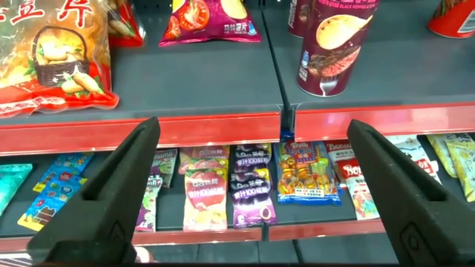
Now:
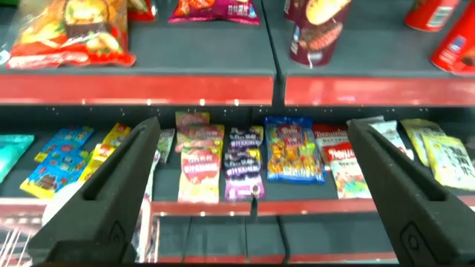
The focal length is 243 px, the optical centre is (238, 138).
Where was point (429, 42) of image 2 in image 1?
[459, 53]
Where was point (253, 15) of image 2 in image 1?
[253, 32]
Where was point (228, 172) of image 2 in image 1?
[236, 195]
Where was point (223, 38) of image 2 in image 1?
[219, 63]
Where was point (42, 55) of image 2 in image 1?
[13, 102]
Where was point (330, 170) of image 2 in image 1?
[346, 188]
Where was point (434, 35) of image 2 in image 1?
[465, 42]
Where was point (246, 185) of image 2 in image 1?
[256, 209]
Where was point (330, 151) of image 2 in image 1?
[345, 167]
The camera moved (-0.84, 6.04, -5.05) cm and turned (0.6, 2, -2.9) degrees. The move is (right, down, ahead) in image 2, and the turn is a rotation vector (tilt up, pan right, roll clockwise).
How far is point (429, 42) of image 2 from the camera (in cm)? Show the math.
Match in image 1: (459, 53)
Lens distortion: small
With the camera's turn undone = (459, 53) rotated by (-0.6, -2, 2.9) degrees = (447, 69)
Shift in y = 69 - 42 = 27 px
Pixels from centre = 69 - 138 = -69 px
Depth = (focal length * move down - pixels from centre * move ahead) / shift = (243 * 6.04 - (-69) * (-5.05)) / 27 = (1467.72 - 348.45) / 27 = 1119.27 / 27 = 41.5 cm
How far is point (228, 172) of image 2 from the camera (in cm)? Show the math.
Match in image 1: (236, 195)
Lens distortion: small
With the camera's turn undone = (236, 195) rotated by (-0.6, -2, 2.9) degrees = (225, 197)
Shift in y = 197 - 172 = 25 px
Pixels from centre = 197 - 138 = 59 px
Depth = (focal length * move down - pixels from centre * move ahead) / shift = (243 * 6.04 - 59 * (-5.05)) / 25 = (1467.72 - (-297.95)) / 25 = 1765.67 / 25 = 70.6 cm
